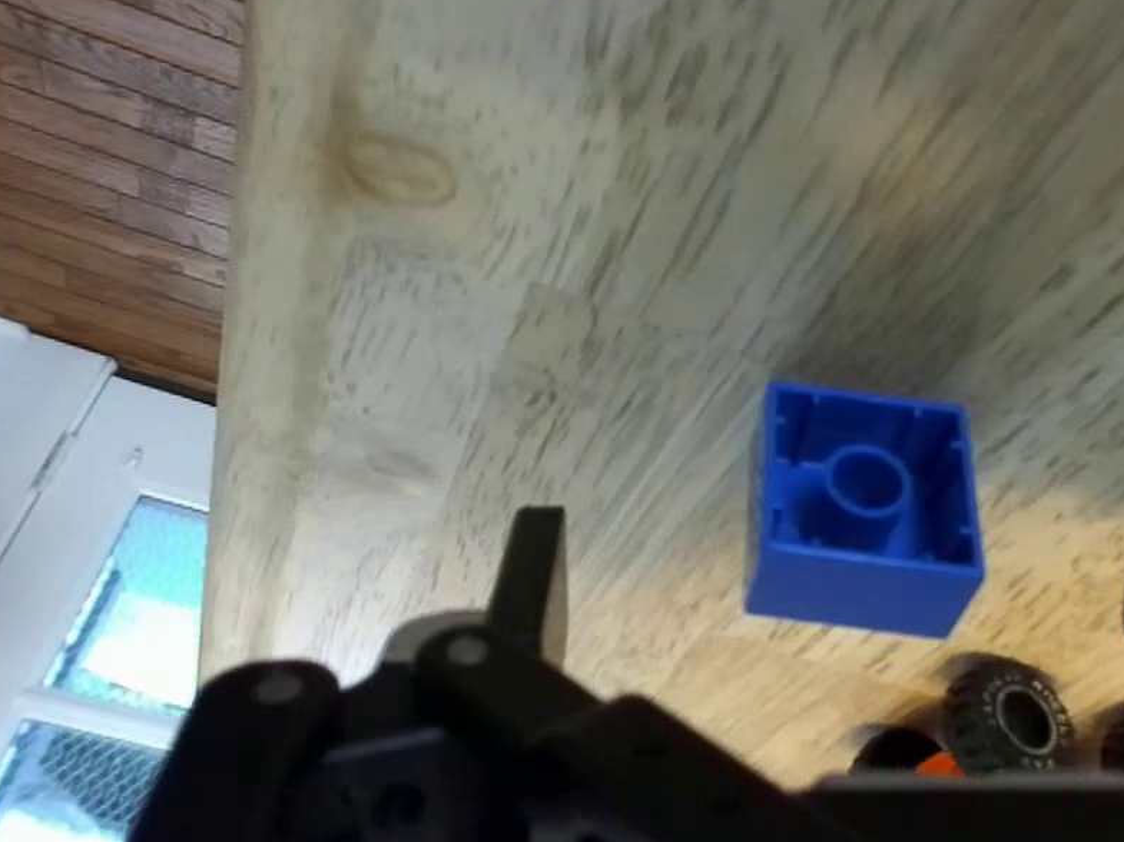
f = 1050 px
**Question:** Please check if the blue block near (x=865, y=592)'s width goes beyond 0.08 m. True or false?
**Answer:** false

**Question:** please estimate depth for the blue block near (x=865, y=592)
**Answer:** Approximately 14.9 cm.

